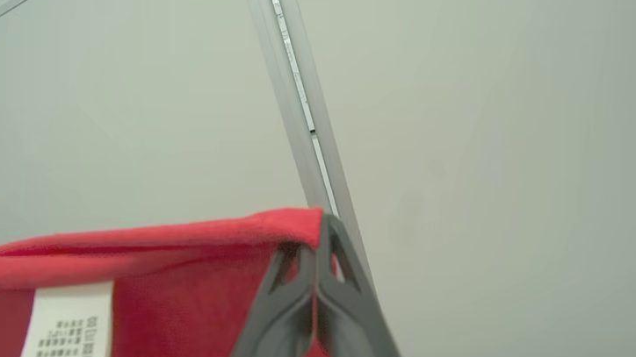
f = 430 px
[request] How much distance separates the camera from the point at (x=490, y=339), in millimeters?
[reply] 715
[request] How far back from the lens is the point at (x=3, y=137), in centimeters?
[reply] 93.7
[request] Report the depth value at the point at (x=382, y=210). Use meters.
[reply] 0.739
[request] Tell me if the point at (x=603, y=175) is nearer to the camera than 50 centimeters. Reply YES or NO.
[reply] NO
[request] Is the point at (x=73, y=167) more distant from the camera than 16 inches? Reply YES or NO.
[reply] YES
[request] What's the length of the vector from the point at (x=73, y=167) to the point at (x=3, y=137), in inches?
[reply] 8.1
